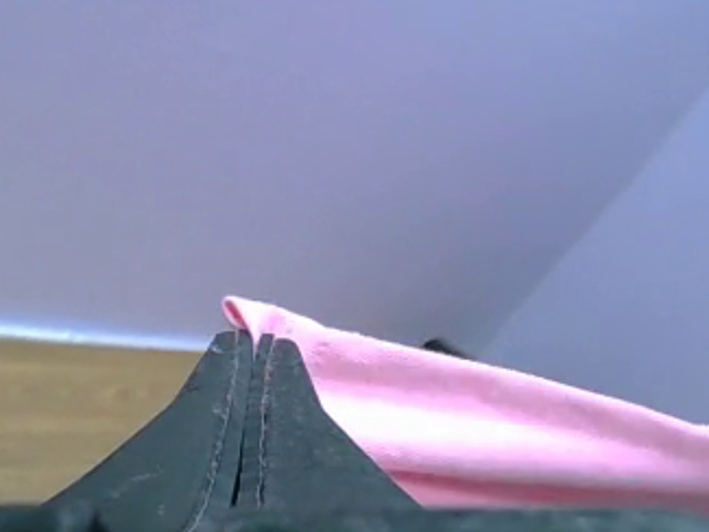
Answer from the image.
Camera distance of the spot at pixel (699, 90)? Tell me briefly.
Approximately 37.2 inches.

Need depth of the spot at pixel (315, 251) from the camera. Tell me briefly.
Approximately 35.5 inches.

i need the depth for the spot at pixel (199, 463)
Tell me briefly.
I'd estimate 3.5 inches.

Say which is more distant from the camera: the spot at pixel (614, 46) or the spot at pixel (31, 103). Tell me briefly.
Farther: the spot at pixel (614, 46)

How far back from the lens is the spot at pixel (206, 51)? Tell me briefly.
Somewhere near 26.6 inches.

